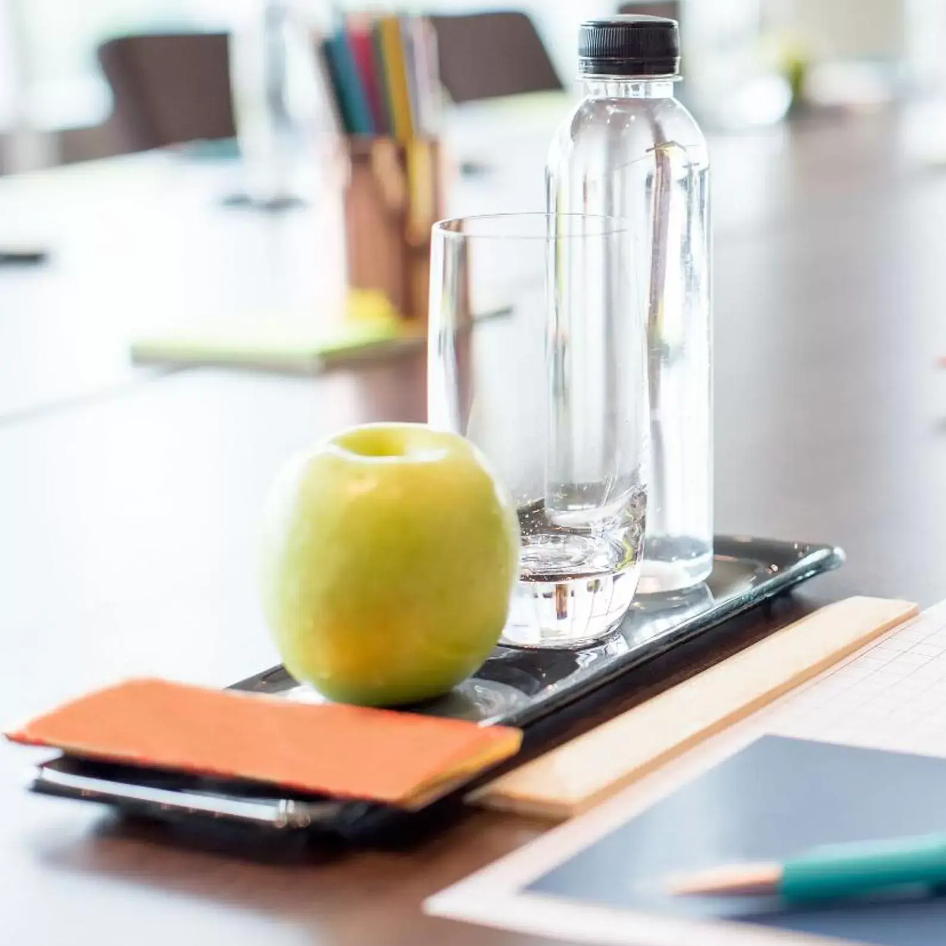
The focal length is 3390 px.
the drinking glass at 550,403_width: 6 cm.
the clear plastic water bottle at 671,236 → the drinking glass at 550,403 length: 9 cm.
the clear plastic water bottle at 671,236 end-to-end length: 17 cm.
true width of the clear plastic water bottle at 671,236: 5 cm.
